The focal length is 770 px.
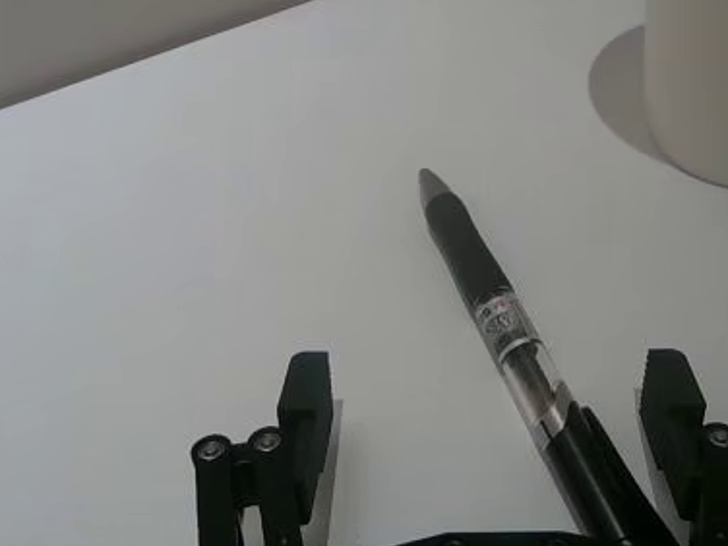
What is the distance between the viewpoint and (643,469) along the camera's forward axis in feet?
0.562

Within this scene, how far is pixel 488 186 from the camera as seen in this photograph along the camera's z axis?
0.768 feet

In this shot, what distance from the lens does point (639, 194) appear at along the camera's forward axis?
222 mm

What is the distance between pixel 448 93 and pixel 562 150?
5.1cm

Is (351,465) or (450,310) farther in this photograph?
(450,310)

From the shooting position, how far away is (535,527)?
16.6cm

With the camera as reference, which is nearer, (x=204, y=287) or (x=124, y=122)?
(x=204, y=287)

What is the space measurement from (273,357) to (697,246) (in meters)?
0.120

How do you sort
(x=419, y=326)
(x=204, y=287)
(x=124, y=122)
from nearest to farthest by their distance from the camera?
(x=419, y=326), (x=204, y=287), (x=124, y=122)

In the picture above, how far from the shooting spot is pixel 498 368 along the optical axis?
19.1 cm

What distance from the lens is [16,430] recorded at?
0.204m

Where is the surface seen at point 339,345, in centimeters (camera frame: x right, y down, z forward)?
(-0.6, 1.9, 20.5)

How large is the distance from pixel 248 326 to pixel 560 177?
10.3 centimetres

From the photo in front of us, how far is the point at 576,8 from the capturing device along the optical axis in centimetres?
29.3

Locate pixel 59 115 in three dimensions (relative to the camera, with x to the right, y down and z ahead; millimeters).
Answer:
(-111, -59, 292)

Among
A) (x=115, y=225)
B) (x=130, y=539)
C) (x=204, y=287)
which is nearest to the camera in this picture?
(x=130, y=539)

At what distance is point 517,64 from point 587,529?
17.1cm

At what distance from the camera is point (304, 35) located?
305 millimetres

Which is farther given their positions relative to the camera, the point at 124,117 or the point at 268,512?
the point at 124,117

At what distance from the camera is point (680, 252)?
205 millimetres

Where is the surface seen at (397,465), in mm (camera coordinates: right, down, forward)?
(8, 44, 180)

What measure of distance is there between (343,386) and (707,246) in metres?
0.108

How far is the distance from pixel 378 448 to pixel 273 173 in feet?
0.351
